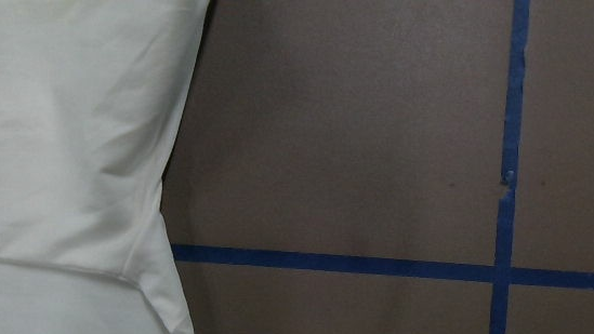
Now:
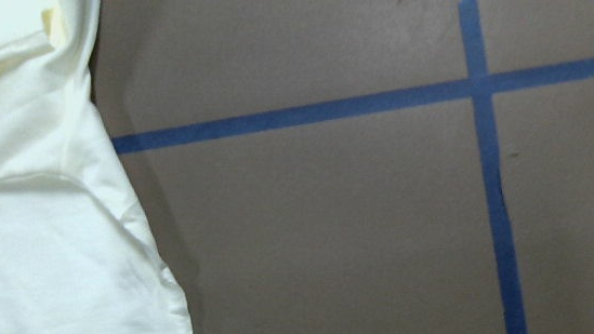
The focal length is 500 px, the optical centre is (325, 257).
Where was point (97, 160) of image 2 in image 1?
[159, 272]
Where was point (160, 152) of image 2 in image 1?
[214, 268]
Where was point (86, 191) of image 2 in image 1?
[140, 292]
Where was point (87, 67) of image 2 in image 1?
[160, 178]
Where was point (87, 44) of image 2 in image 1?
[163, 156]
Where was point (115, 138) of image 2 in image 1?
[174, 245]
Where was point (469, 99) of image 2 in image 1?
[490, 284]
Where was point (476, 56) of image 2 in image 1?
[503, 249]
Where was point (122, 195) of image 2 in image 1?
[177, 308]
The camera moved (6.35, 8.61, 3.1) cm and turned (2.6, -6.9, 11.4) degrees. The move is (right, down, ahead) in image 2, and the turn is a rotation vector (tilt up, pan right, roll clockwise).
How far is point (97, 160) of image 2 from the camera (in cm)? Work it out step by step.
Same point in image 1: (159, 272)
Lens distortion: small
Corrected for the turn = (159, 272) rotated by (-2.6, 6.9, -11.4) degrees = (231, 320)
Parallax in y = 320 − 160 = 160 px
Pixels from centre = 320 − 257 = 63 px
Depth = (focal length × move down − pixels from centre × move ahead) ÷ parallax = (500 × 8.61 − 63 × 3.1) ÷ 160 = (4305 − 195.3) ÷ 160 = 4109.7 ÷ 160 = 25.7 cm
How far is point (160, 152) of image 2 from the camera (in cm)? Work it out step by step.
Same point in image 1: (214, 268)
Lens distortion: small
Corrected for the turn = (214, 268) rotated by (-2.6, 6.9, -11.4) degrees = (282, 306)
Parallax in y = 306 − 152 = 154 px
Pixels from centre = 306 − 257 = 49 px
Depth = (focal length × move down − pixels from centre × move ahead) ÷ parallax = (500 × 8.61 − 49 × 3.1) ÷ 154 = (4305 − 151.9) ÷ 154 = 4153.1 ÷ 154 = 27.0 cm
